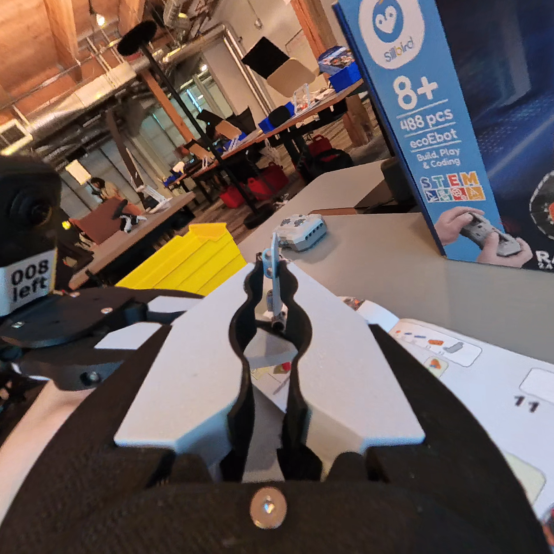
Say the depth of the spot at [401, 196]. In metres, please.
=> 0.432 m
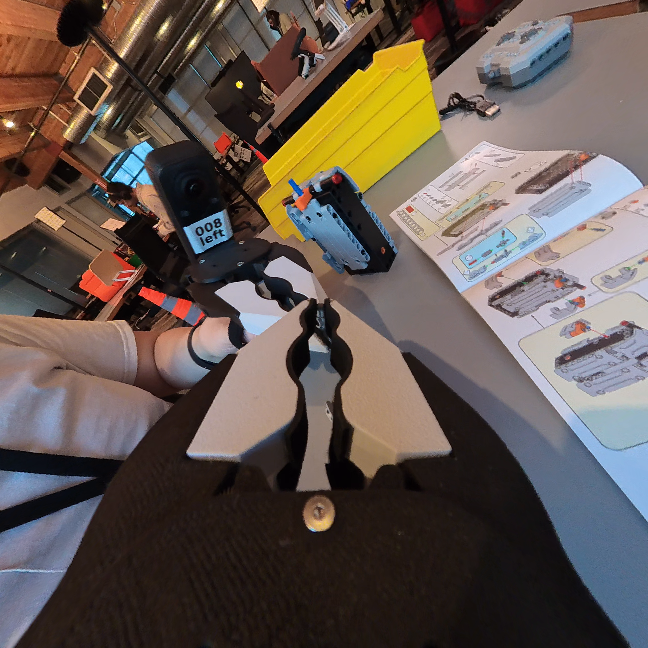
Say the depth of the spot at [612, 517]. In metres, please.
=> 0.112 m
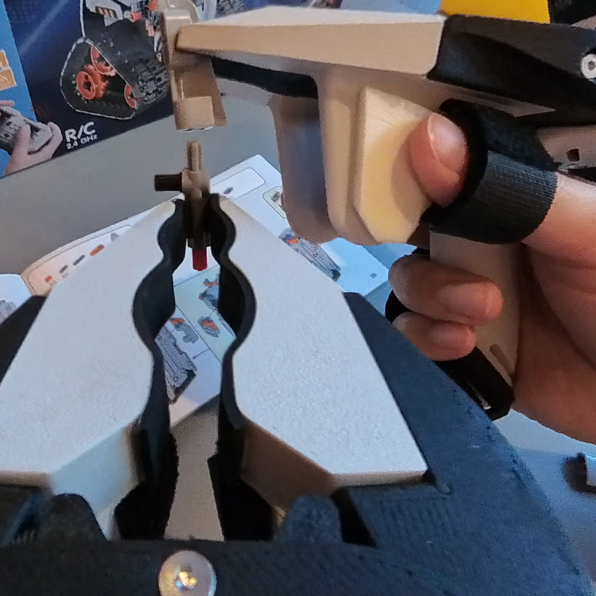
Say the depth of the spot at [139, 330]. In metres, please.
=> 0.084 m
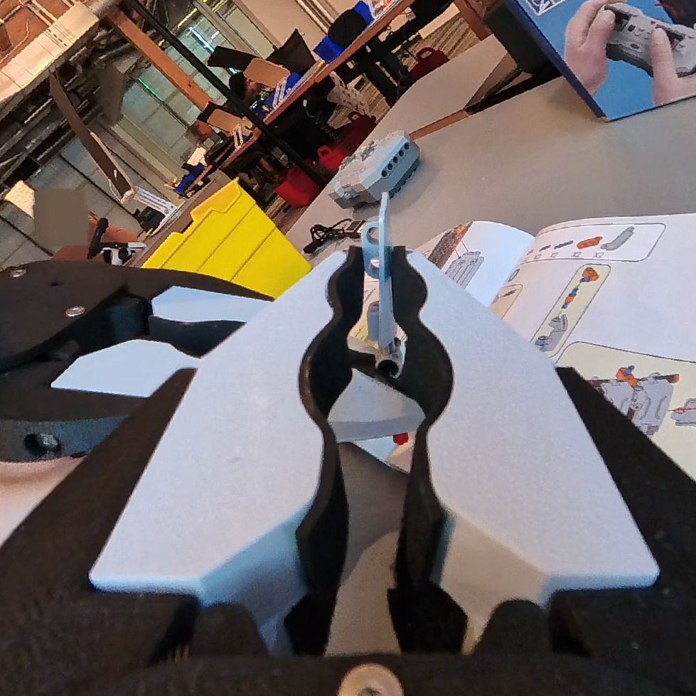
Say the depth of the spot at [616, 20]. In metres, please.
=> 0.223 m
